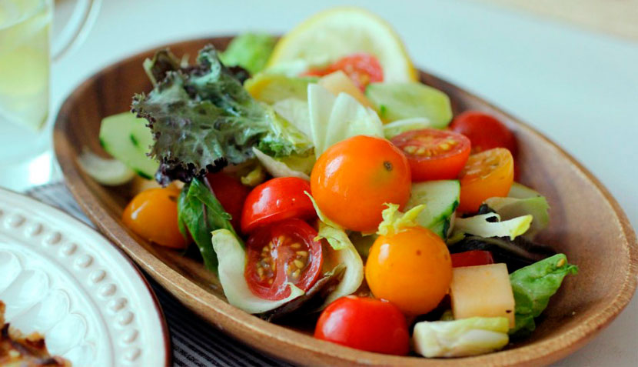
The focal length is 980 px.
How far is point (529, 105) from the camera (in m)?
0.45
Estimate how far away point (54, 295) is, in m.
0.28
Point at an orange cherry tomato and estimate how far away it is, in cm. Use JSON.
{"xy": [360, 181], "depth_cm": 28.7}
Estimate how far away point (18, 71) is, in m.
0.36
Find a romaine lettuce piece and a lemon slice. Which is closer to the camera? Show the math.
Romaine lettuce piece: pixel (460, 336), depth ≈ 26.6 cm
Lemon slice: pixel (346, 42), depth ≈ 41.6 cm
Depths: 26.6 < 41.6
Closer to the camera: romaine lettuce piece
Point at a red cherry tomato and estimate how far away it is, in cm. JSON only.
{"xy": [364, 325], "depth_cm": 26.8}
